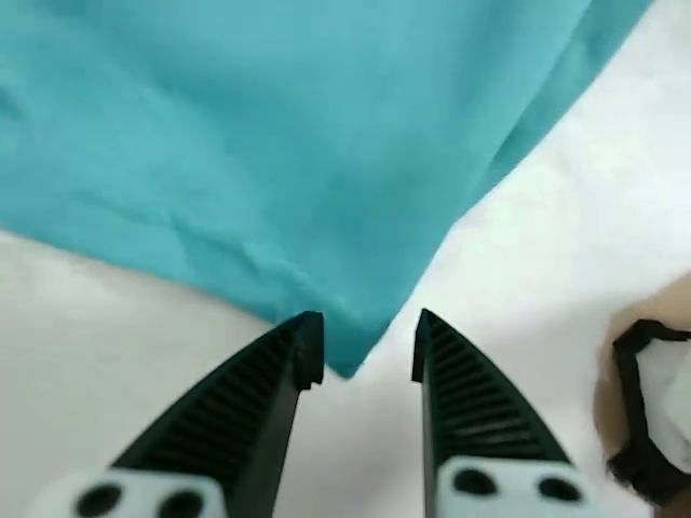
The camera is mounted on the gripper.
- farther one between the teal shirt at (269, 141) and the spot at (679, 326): the spot at (679, 326)
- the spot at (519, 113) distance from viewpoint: 14 cm
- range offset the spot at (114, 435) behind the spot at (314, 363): 6 cm
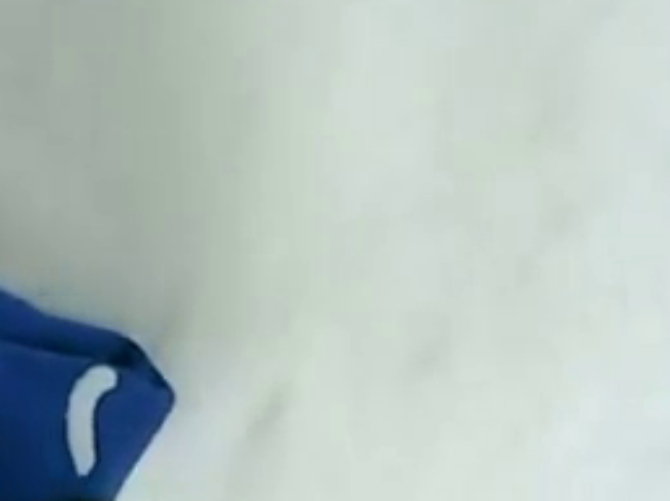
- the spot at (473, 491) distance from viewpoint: 14 cm
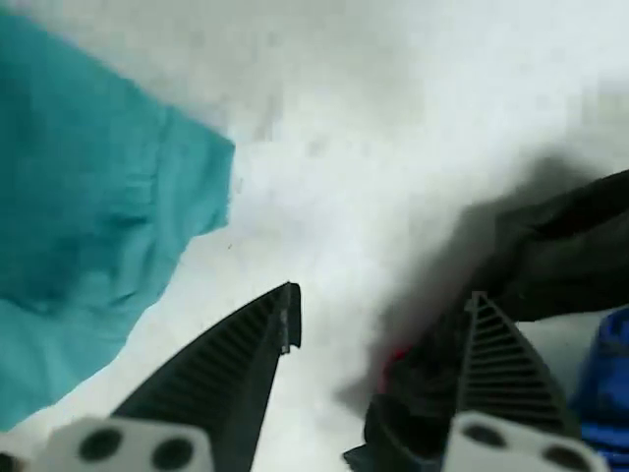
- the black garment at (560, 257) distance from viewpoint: 15 cm
